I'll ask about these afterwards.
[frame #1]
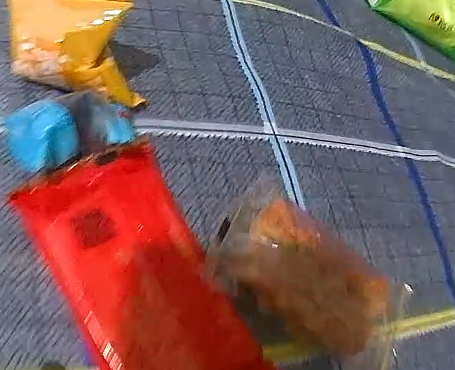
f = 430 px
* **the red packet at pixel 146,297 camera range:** 6 in
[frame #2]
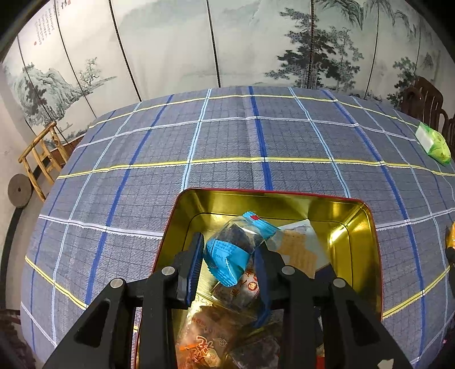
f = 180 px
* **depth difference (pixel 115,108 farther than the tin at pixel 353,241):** 31 in
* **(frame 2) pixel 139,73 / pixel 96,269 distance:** 40 in
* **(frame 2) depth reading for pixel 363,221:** 5 in
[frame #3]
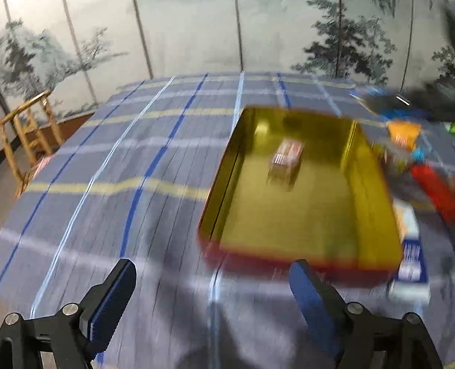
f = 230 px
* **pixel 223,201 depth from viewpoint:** 9 in
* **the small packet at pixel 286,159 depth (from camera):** 11 in
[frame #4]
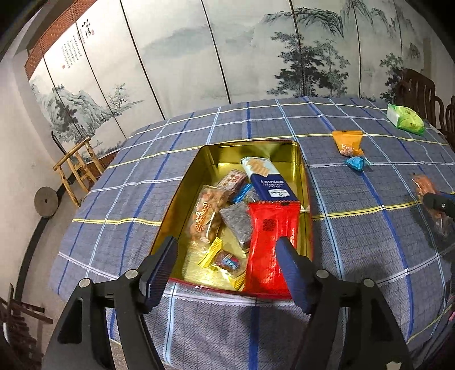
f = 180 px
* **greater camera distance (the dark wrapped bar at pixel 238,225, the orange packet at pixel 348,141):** the orange packet
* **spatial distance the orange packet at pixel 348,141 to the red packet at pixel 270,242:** 10 in
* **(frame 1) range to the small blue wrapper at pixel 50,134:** 6 in
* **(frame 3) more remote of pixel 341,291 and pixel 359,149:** pixel 359,149
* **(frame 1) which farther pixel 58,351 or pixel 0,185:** pixel 0,185
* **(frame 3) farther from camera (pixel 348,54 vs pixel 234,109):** pixel 348,54
